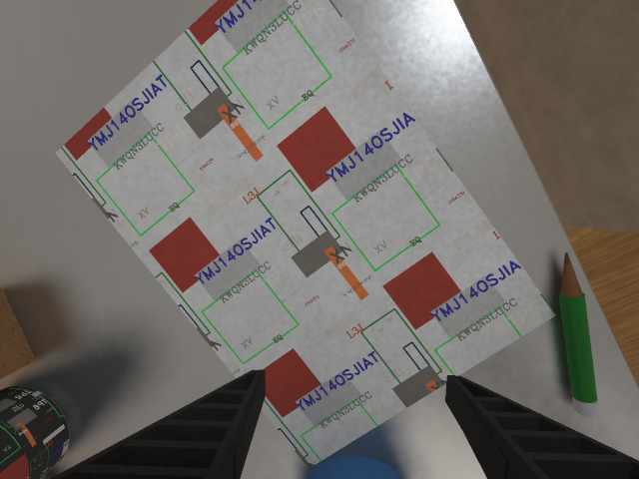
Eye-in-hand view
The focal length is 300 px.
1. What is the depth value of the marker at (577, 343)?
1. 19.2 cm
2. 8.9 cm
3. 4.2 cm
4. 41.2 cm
1
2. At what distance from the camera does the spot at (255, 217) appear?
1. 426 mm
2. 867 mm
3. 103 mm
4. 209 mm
4
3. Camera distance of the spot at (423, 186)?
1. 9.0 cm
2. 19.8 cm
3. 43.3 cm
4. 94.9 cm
2
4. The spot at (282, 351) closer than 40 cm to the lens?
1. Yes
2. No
1
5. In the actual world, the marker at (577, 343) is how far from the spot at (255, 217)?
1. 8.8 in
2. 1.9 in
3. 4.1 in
1
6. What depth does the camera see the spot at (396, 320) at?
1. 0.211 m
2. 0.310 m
1
